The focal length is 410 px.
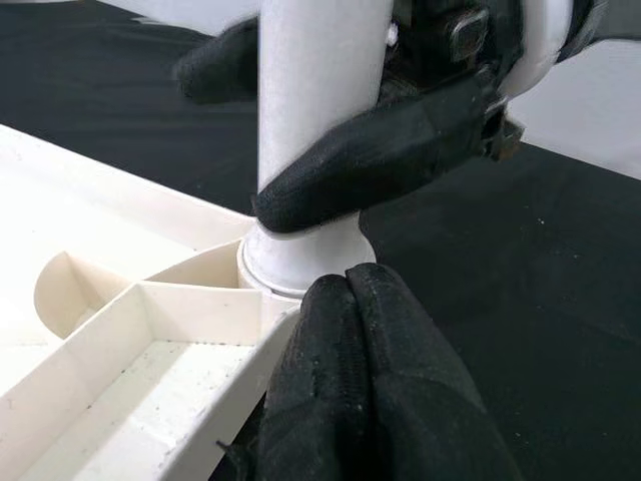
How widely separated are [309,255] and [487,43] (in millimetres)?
86

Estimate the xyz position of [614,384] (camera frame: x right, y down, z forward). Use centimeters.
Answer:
(14.1, 6.9, 19.2)

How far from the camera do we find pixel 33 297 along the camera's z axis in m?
0.15

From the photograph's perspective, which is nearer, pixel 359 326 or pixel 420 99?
pixel 359 326

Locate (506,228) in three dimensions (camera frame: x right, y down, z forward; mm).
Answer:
(128, -8, 276)

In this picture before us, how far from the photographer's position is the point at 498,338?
0.670ft

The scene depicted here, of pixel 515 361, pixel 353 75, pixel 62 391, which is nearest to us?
pixel 353 75

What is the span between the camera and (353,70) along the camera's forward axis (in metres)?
0.10

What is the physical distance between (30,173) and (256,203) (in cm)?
20.6

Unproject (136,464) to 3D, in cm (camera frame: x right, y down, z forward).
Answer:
(-6.4, 7.7, 14.0)

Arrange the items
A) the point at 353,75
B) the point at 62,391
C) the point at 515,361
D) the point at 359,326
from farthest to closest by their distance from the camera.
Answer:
the point at 515,361 > the point at 62,391 > the point at 353,75 > the point at 359,326

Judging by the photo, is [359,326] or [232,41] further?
[232,41]

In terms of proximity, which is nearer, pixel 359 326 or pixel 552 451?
pixel 359 326

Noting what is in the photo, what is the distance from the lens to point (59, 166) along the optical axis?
0.773 feet

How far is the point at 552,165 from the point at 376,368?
1.197 ft

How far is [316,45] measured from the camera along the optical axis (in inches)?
3.96

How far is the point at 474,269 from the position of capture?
0.788 ft

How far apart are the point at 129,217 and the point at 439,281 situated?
177mm

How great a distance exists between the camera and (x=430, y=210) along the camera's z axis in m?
0.28

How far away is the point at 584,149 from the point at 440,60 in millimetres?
352

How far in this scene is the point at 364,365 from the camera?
2.47 inches

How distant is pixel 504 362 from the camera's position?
19.3 cm
